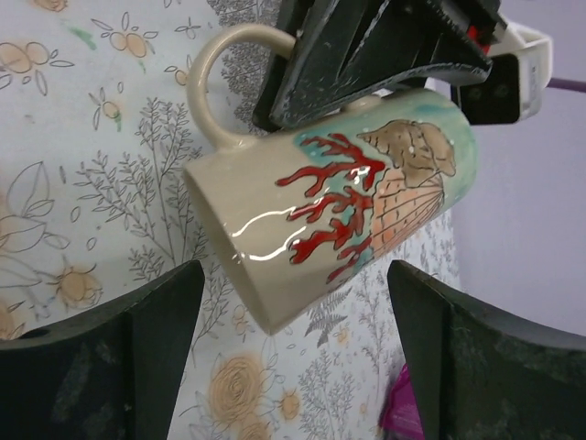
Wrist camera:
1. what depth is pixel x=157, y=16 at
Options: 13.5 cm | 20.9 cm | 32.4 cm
20.9 cm
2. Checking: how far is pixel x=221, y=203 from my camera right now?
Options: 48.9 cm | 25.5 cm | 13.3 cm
13.3 cm
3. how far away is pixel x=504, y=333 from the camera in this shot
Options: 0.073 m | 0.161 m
0.073 m
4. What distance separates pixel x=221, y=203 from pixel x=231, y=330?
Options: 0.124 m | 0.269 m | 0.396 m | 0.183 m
0.124 m
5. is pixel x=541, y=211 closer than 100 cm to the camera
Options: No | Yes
Yes
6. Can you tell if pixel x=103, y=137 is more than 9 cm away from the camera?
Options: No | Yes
Yes
